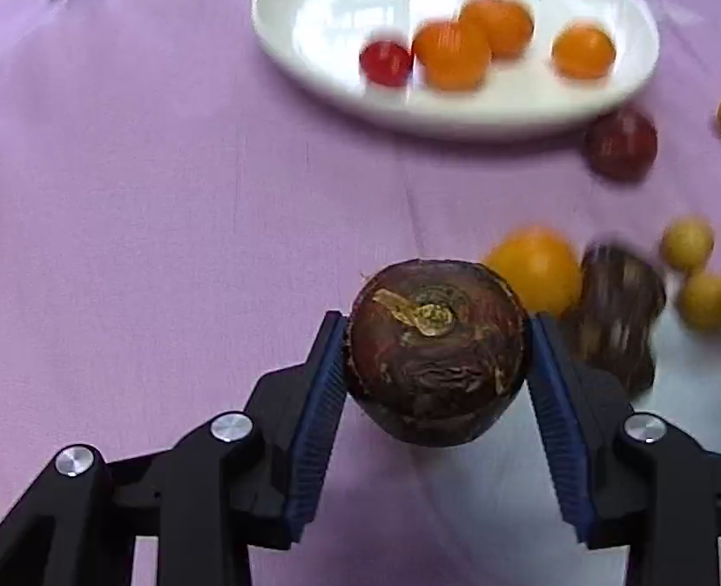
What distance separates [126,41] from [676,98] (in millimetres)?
372

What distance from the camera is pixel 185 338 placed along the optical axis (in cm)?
20.9

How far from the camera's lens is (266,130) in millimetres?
267

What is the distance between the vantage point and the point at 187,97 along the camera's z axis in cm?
28.3

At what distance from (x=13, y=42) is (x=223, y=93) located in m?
0.215

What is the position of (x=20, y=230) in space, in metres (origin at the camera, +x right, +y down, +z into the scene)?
(-0.177, -0.023, 0.236)

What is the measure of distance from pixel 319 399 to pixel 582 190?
20.1 cm

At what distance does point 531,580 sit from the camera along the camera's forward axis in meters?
0.158

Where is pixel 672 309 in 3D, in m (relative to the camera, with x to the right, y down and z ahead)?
(0.135, 0.012, 0.207)

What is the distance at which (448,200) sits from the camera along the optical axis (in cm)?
24.2

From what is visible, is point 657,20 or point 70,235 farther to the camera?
point 657,20

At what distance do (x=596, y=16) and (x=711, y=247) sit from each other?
0.676 ft

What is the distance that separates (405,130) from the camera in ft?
0.870

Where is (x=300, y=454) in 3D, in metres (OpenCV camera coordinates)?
(-0.010, 0.026, 0.083)

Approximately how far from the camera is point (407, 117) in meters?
0.233

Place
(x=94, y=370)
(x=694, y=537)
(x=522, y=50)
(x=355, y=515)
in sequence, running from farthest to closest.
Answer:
1. (x=522, y=50)
2. (x=94, y=370)
3. (x=355, y=515)
4. (x=694, y=537)

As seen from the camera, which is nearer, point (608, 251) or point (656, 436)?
point (656, 436)

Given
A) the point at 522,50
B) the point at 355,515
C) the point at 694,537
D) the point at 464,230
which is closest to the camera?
the point at 694,537

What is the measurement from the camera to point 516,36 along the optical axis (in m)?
0.265

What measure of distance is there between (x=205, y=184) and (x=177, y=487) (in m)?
0.201

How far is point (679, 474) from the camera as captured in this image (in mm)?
65

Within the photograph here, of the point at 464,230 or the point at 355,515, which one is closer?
the point at 355,515

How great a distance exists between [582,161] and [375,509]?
0.196 m
